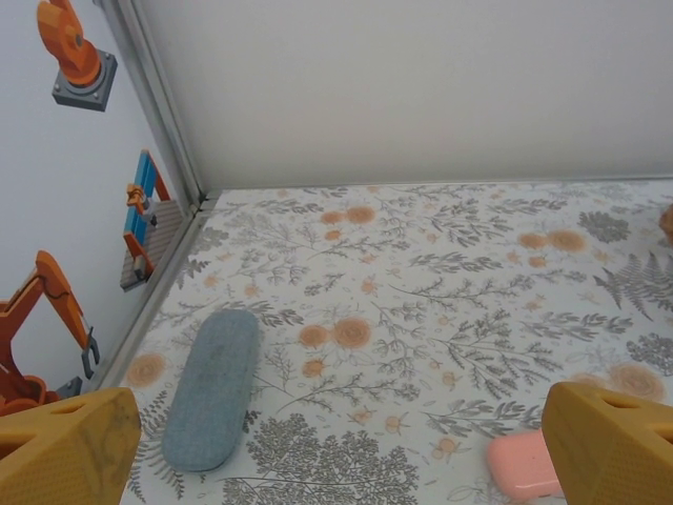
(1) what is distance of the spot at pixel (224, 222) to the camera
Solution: Seen from the camera, the spot at pixel (224, 222) lies at a depth of 606 millimeters.
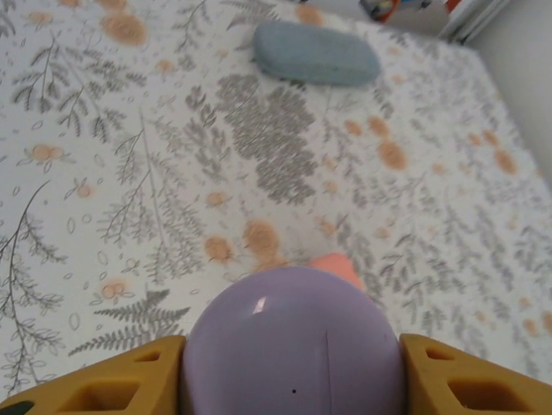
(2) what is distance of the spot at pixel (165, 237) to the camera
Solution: Seen from the camera, the spot at pixel (165, 237) lies at a depth of 300 millimeters.
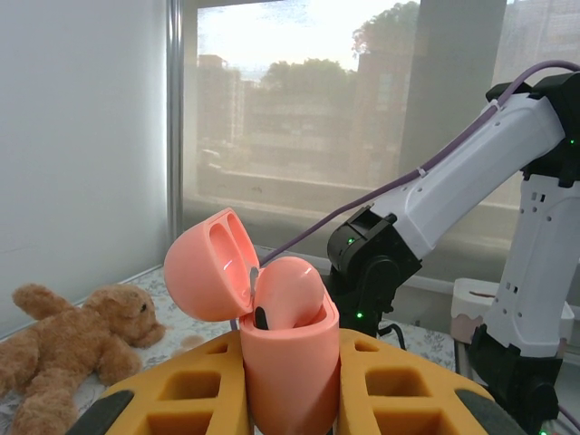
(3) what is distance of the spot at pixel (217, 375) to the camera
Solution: Seen from the camera, the spot at pixel (217, 375) lies at a depth of 71 millimeters.
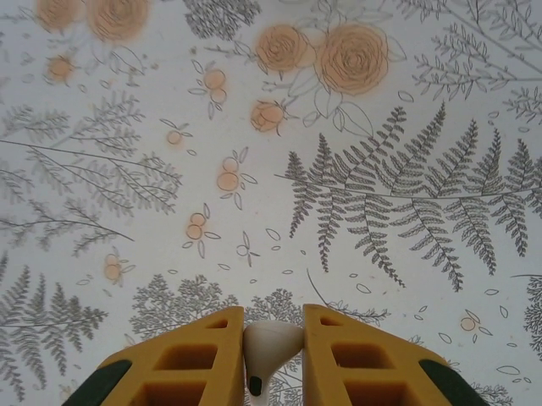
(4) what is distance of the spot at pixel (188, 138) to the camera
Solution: Seen from the camera, the spot at pixel (188, 138) lies at a depth of 202 millimeters.
